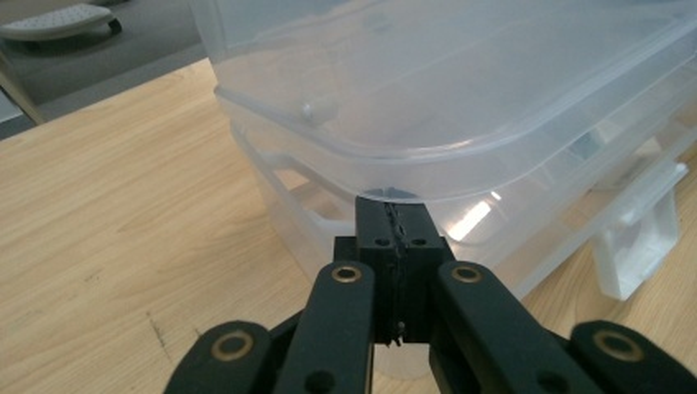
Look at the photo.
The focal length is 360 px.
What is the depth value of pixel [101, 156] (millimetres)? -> 335 millimetres from the camera.
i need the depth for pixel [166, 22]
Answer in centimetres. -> That's 165 centimetres.
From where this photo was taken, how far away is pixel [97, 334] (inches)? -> 9 inches.
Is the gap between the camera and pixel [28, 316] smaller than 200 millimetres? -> Nope
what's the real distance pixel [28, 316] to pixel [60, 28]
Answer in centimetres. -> 170 centimetres or so.
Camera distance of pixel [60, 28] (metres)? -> Maybe 1.43 metres.
